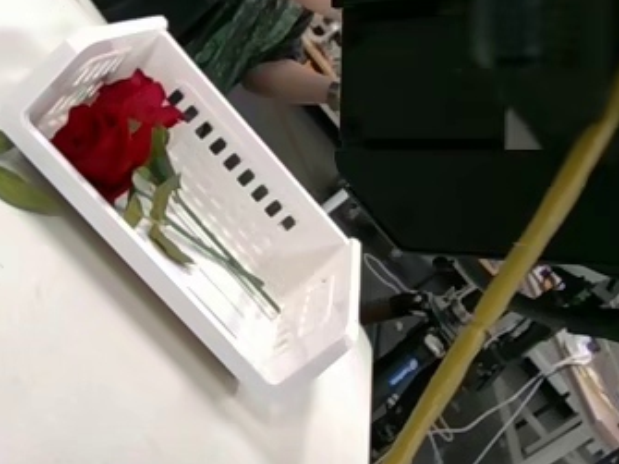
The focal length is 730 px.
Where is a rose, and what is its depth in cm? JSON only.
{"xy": [109, 139], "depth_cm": 63.3}
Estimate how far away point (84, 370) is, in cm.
52.5
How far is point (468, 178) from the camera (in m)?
0.13
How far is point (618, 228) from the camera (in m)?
0.12
